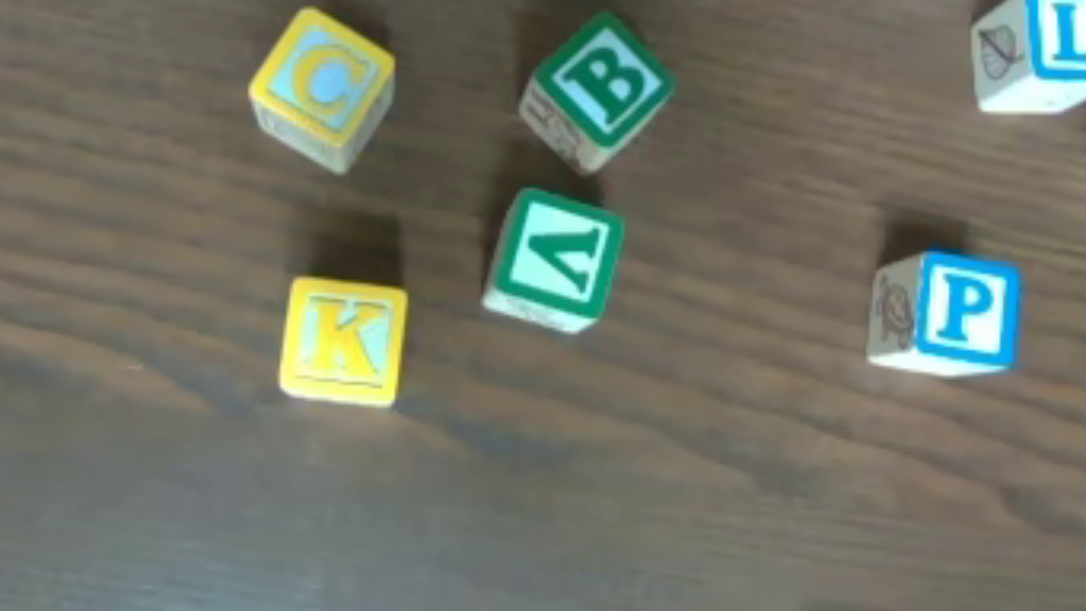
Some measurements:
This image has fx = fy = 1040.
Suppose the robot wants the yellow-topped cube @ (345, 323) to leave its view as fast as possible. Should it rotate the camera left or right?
right
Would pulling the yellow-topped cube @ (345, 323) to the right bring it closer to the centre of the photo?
yes
